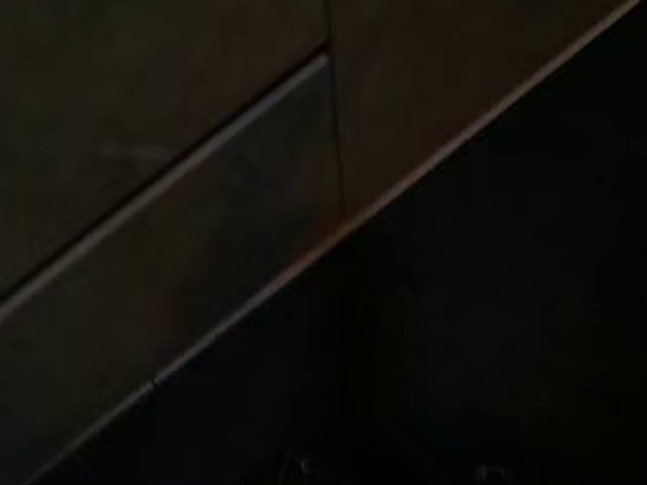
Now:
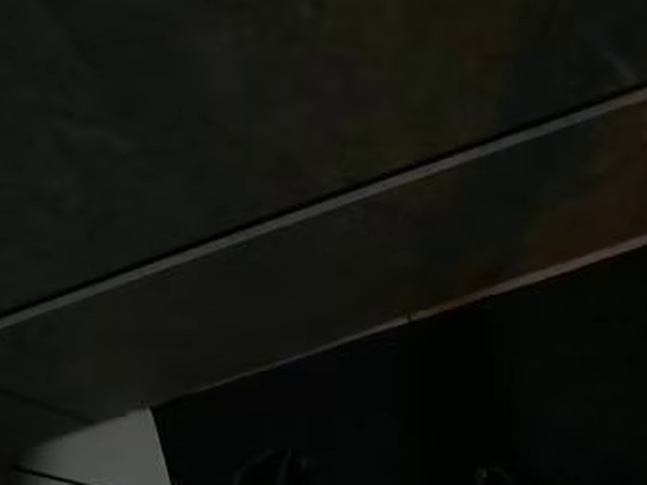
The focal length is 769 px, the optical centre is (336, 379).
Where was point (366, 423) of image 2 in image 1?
out of view
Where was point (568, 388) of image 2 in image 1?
[326, 396]
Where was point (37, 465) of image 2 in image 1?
out of view
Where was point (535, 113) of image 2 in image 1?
[85, 220]
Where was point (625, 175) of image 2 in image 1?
[256, 209]
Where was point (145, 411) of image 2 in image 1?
out of view
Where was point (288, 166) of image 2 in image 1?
out of view
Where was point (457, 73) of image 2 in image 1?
out of view
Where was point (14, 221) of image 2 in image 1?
out of view
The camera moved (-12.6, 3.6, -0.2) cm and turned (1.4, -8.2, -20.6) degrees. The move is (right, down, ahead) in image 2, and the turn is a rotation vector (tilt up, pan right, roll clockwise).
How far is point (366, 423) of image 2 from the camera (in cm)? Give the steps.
In image 1: out of view, so can't triangulate
Depth ≈ 69.5 cm
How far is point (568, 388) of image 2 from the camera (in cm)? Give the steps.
In image 1: (326, 396)
Lens distortion: small
Corrected for the turn = (326, 396) rotated by (-1.4, 8.2, 20.6) degrees = (425, 430)
Shift in x = 425 − 568 = -143 px
Pixels from centre = 425 − 336 = 89 px
Depth = (focal length × move right − pixels from centre × move ahead) ÷ shift = (769 × (-12.6) − 89 × (-0.2)) ÷ (-143) = (-9689.4 − (-17.8)) ÷ (-143) = -9671.6 ÷ (-143) = 67.6 cm
